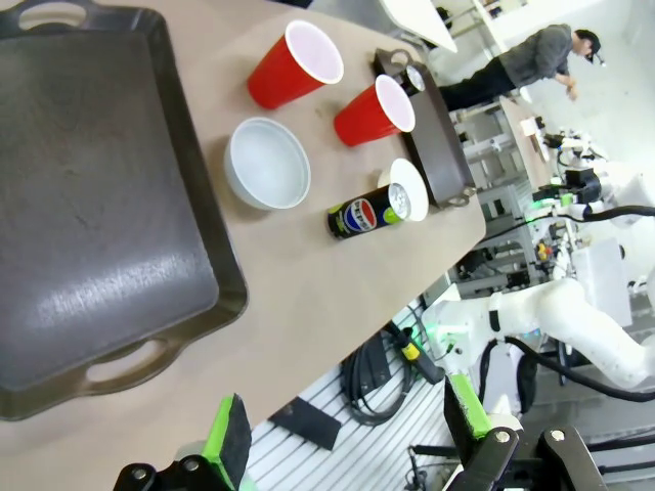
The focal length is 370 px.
Operator: So is the spot at pixel (x=235, y=178) further from the camera than 0.22 m, would you say?
Robot: yes
Operator: Depth comparison between the spot at pixel (x=136, y=107) and the Pepsi can at (x=360, y=217): which is farther?
Robot: the Pepsi can at (x=360, y=217)
Operator: How far into the scene is the spot at pixel (x=66, y=264), counting from the camera?
Robot: about 0.269 m
Operator: I'm trying to figure out if the spot at pixel (x=23, y=103) or the spot at pixel (x=188, y=161) is closer to the camera. Which?
Robot: the spot at pixel (x=23, y=103)
Operator: Give me the depth of the spot at pixel (x=291, y=360).
Robot: about 0.431 m
Operator: What depth does the camera see the spot at pixel (x=609, y=99) at?
Robot: about 3.006 m
